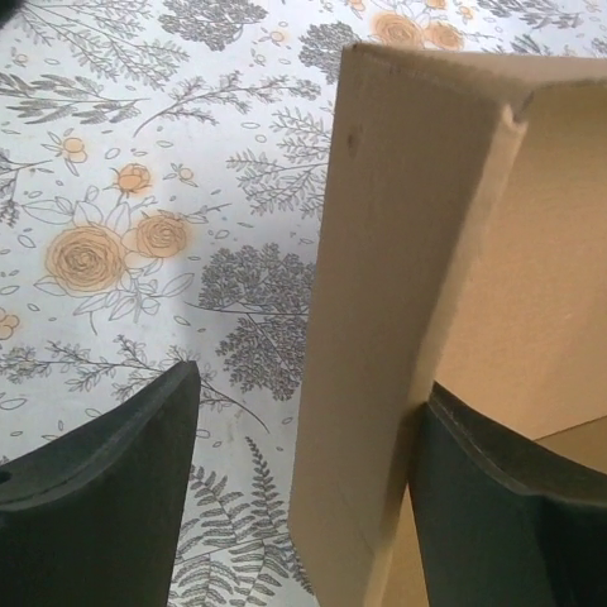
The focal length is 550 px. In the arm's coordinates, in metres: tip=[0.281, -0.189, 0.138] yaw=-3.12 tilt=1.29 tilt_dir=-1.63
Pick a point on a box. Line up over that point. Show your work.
Box: pixel (545, 272)
Spot straight below the gripper: (236, 452)
Offset right in the picture ≈ 0.111 m
Offset up in the picture ≈ 0.062 m
Picture right, in the arm's axes = (cos(yaw), sin(yaw)) = (cos(-3.12), sin(-3.12)) = (-1.000, -0.022)
Picture up, in the arm's axes = (-sin(yaw), cos(yaw)) = (0.022, -1.000)
Move = offset right × picture right + offset up × picture up = 0.111 × (-1.000, -0.022) + 0.062 × (0.022, -1.000) = (-0.110, -0.064) m
Target = tip + move = (0.281, -0.189) + (-0.110, -0.064) = (0.171, -0.253) m
Distance to move = √((-0.110)² + (-0.064)²) = 0.127 m
Lined up before the move (within 0.02 m)? 0.127 ≥ 0.02, so no
